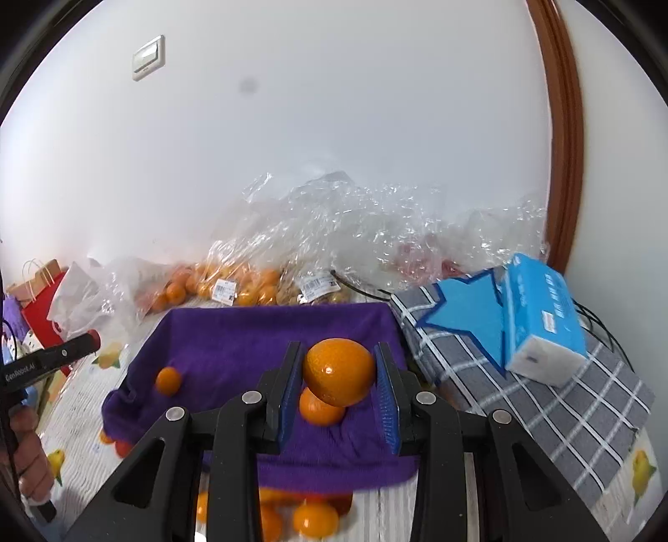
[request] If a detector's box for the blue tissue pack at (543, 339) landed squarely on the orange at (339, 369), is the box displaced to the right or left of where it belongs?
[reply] Left.
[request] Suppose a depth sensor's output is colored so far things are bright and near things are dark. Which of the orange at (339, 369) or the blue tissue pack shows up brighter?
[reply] The blue tissue pack.
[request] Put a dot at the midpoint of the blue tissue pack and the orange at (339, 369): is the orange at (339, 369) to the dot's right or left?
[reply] Left.
